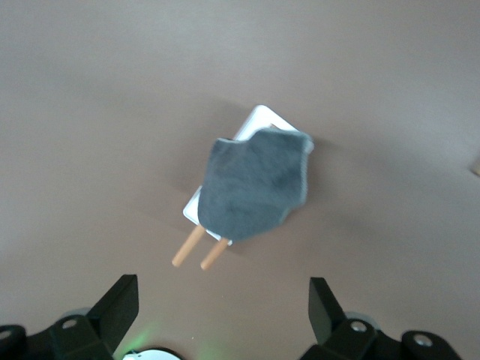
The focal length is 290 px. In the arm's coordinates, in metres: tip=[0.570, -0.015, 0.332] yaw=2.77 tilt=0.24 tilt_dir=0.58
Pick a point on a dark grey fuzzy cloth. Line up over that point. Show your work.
Dark grey fuzzy cloth: at (256, 176)
Where the gripper would land: (256, 188)
Offset right in the image ≈ -0.001 m
Offset up in the image ≈ 0.014 m
Image right, in the arm's axes = (cos(yaw), sin(yaw)) = (cos(2.77), sin(2.77)) = (-0.932, 0.363)
Image up, in the arm's axes = (-sin(yaw), cos(yaw)) = (-0.363, -0.932)
Move = offset right * image right + offset up * image up = -0.001 * (-0.932, 0.363) + 0.014 * (-0.363, -0.932) = (-0.004, -0.013) m
New position = tip + move = (0.570, -0.015) + (-0.004, -0.013) = (0.566, -0.028) m
Length of the move = sqrt((-0.004)^2 + (-0.013)^2) = 0.014 m
Lined up to begin with (within 0.02 m)? 0.014 < 0.02, so yes
